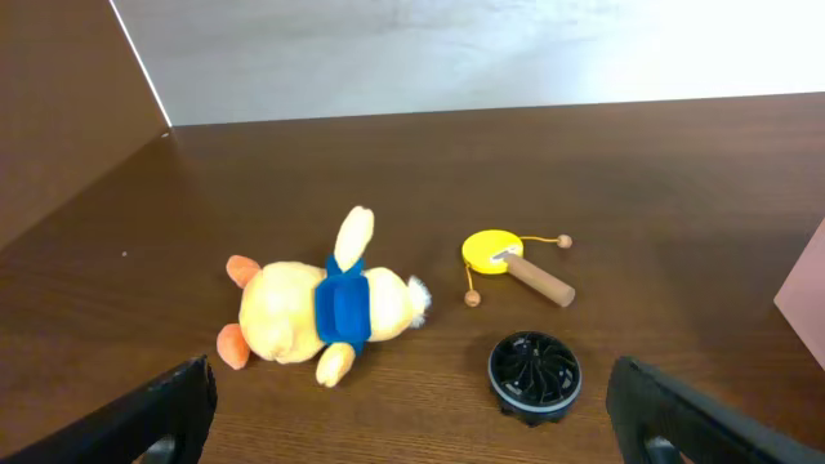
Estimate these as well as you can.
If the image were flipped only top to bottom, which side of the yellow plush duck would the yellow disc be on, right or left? Right
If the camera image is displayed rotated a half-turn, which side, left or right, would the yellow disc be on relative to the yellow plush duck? Left
